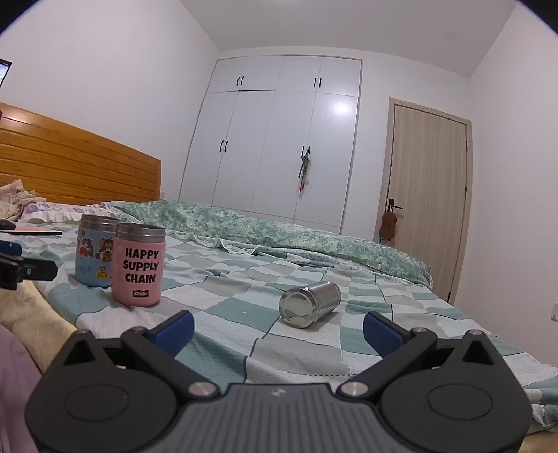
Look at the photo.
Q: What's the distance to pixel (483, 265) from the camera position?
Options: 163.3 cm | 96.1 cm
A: 163.3 cm
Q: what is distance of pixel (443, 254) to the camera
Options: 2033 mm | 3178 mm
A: 2033 mm
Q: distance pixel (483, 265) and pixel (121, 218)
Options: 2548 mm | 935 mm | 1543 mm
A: 2548 mm
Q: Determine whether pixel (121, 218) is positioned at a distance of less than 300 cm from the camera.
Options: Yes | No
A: Yes
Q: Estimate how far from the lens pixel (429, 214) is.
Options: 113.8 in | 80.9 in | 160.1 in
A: 80.9 in
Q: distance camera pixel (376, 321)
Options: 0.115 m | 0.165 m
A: 0.115 m
